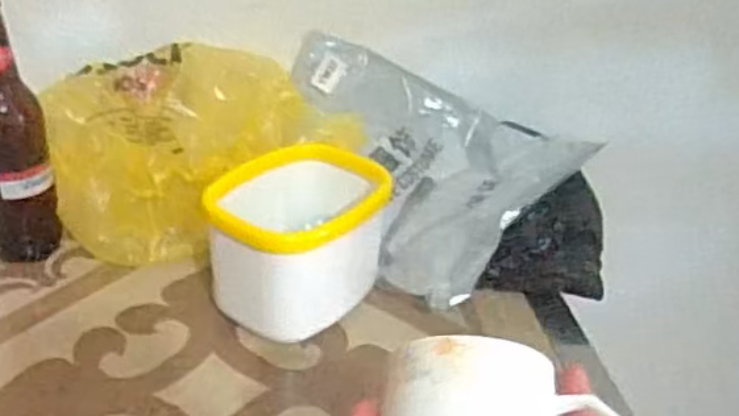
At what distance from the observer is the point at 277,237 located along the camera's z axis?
2.233 feet

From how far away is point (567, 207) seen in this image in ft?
2.69

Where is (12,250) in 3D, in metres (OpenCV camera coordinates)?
(-0.326, 0.039, 0.722)

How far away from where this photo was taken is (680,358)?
53.92 inches

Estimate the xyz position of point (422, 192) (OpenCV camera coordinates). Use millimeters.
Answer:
(58, -17, 896)

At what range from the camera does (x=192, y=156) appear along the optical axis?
2.642 feet

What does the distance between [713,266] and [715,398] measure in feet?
0.72

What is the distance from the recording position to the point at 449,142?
2.918ft

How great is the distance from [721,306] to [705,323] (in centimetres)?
4.3

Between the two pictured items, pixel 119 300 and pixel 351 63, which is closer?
pixel 119 300

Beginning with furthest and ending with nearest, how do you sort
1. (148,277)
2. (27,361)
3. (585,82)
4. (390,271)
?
(585,82)
(390,271)
(148,277)
(27,361)

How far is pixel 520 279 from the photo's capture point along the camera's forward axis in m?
0.79

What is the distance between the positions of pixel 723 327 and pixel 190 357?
0.94m

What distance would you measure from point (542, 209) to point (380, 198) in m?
0.20

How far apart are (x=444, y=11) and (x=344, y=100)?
9.11 inches

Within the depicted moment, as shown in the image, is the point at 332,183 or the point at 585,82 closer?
the point at 332,183

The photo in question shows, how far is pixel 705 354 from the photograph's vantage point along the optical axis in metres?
1.33

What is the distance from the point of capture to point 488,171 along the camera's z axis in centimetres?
88.7

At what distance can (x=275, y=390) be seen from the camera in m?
0.62

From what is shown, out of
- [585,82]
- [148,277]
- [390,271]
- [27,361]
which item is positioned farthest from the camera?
[585,82]

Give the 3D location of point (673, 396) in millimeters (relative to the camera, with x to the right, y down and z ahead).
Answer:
(511, 318, 1396)

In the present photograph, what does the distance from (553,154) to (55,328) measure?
525 mm

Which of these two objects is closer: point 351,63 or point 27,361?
point 27,361
